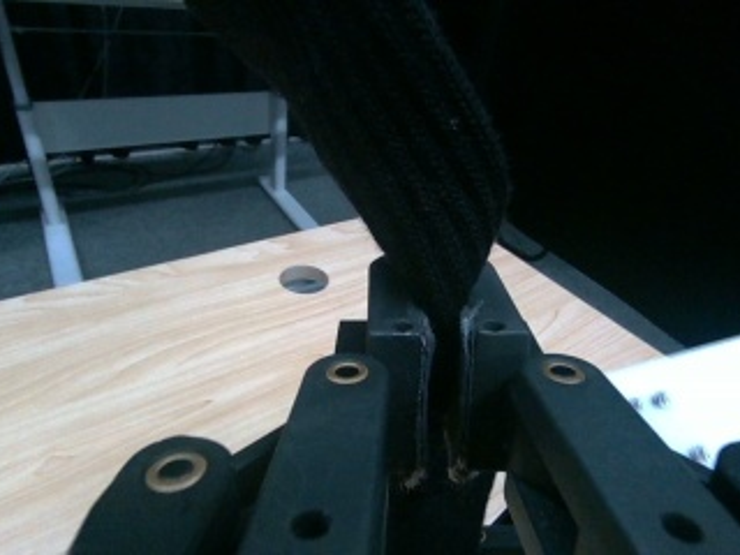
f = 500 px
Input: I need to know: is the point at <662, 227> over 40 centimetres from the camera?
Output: yes
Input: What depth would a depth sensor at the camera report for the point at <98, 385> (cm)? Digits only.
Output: 37.5
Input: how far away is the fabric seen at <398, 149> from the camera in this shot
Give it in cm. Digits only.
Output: 7.8
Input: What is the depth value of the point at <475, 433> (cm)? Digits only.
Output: 8.3
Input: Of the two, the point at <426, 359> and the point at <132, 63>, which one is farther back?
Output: point at <132, 63>
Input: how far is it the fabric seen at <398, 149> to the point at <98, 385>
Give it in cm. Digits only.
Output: 37.5
